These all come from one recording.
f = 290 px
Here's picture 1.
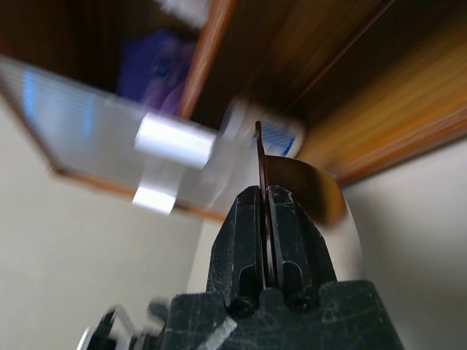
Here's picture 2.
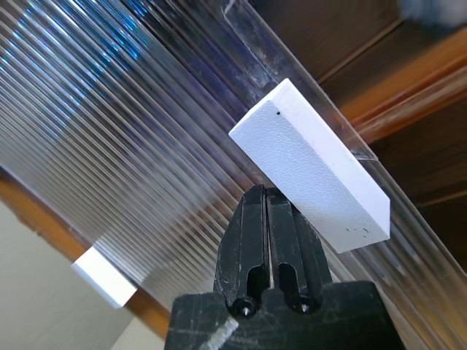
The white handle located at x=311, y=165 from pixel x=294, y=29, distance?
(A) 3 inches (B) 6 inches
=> A
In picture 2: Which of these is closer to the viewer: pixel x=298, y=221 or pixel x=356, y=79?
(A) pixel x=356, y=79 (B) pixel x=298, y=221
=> B
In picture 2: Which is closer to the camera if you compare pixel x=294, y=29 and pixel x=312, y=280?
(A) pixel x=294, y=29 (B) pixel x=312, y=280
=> B
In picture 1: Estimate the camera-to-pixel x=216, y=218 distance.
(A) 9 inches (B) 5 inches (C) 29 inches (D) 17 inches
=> D
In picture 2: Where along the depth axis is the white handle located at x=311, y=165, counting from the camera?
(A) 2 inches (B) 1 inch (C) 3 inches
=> C
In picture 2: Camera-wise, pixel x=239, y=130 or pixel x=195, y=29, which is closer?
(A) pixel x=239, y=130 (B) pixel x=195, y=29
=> A
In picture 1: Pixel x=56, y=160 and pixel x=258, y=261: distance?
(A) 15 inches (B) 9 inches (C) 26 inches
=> A
